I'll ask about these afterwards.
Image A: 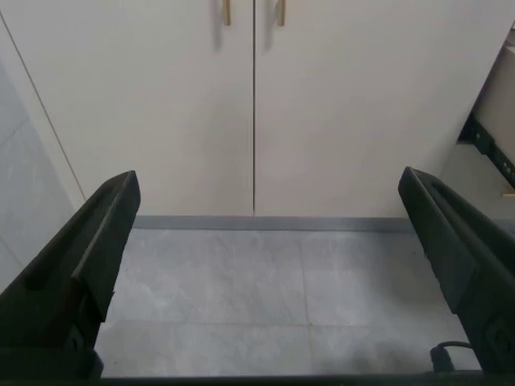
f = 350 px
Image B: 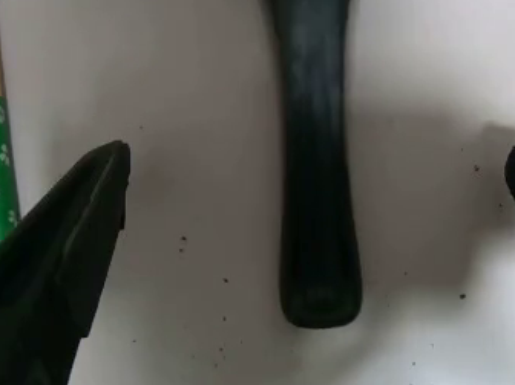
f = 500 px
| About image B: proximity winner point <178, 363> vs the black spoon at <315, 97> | the black spoon at <315, 97> |
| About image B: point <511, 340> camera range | 148 millimeters |
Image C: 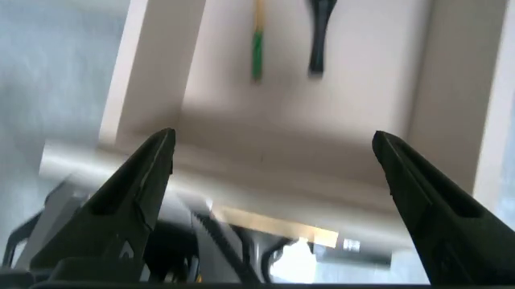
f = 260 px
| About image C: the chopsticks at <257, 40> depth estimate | 400 millimeters |
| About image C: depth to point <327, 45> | 398 millimeters |
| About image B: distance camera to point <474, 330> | 148 millimeters |
